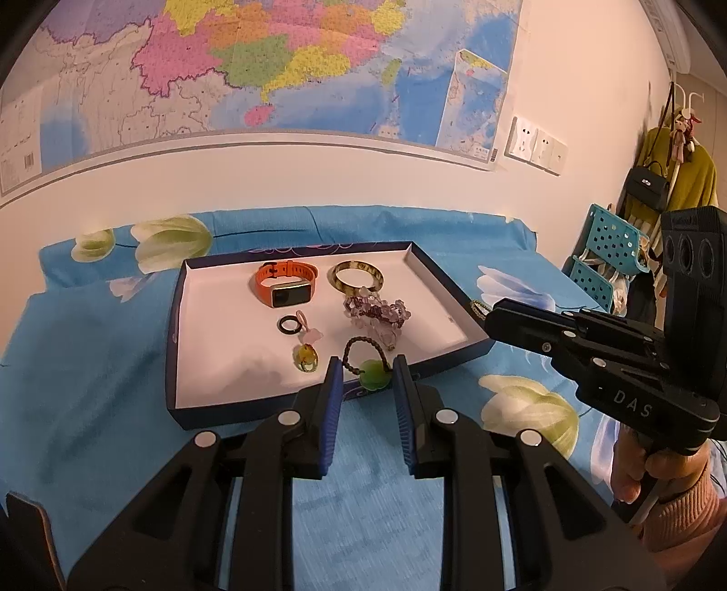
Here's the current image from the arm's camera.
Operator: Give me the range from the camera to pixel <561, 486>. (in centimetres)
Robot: 5 centimeters.
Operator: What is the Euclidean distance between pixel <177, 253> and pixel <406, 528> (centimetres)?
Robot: 40 centimeters.
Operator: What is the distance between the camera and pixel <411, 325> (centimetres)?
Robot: 29 centimeters.
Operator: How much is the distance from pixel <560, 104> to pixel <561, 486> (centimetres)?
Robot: 73 centimeters.
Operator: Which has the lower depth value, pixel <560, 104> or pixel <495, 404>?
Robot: Pixel <495, 404>.
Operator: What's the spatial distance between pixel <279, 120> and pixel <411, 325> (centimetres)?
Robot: 30 centimeters.
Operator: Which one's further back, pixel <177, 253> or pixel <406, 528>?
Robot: Pixel <177, 253>.
